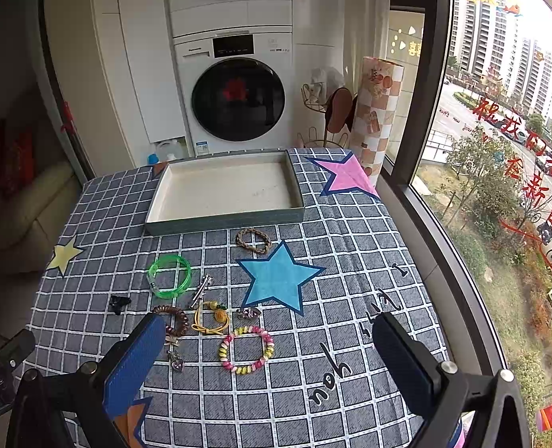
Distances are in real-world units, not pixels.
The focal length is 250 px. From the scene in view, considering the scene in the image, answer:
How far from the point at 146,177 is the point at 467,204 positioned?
3.880 feet

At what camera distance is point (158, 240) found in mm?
418

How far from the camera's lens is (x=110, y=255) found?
395mm

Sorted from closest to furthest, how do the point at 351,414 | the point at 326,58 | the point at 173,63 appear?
the point at 351,414 → the point at 173,63 → the point at 326,58

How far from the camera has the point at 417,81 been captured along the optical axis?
80.5 centimetres

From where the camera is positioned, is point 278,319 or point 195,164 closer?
point 278,319

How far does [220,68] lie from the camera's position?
1.047 m

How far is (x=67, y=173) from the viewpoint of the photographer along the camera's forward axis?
3.056 feet

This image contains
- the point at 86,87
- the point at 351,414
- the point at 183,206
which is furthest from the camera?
the point at 86,87

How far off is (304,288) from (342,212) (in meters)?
0.183

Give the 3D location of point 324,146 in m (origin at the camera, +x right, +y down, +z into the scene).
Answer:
(0.292, -0.465, 1.402)

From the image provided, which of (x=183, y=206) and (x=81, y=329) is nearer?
(x=81, y=329)

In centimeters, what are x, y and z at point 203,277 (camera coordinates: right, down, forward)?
(-11.3, 8.3, 36.3)

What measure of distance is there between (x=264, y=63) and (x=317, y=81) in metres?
0.284

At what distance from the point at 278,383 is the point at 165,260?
26.6 centimetres

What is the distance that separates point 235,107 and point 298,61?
1.390 feet

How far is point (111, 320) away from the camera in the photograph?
0.303m

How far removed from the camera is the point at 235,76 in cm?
108.4

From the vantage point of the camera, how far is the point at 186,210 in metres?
0.468

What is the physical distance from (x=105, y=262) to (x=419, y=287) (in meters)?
0.570

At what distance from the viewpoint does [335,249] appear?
0.399m

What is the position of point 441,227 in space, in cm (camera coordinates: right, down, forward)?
(76.3, 0.1, 94.4)

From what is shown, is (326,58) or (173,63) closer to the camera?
(173,63)
